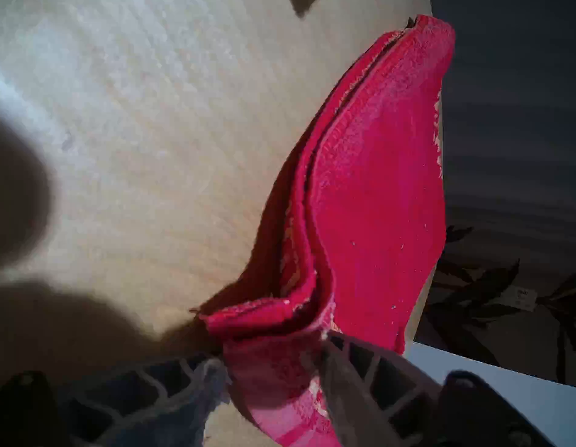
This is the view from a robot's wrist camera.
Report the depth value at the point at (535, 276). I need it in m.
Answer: I'd estimate 1.207 meters.
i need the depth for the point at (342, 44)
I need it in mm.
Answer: Around 150 millimeters.
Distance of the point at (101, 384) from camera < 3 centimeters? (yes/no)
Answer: No.
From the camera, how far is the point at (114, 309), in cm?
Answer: I'd say 6.9 centimeters.
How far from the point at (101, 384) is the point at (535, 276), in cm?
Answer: It comes to 162.2 centimeters.
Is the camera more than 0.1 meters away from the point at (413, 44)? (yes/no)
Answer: Yes.
